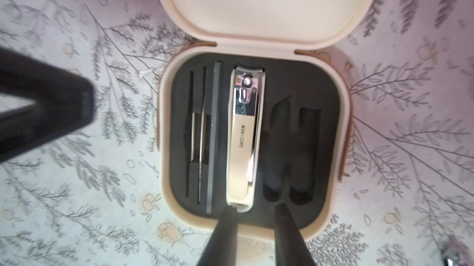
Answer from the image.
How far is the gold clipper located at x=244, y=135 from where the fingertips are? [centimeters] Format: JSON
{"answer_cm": 4.2}

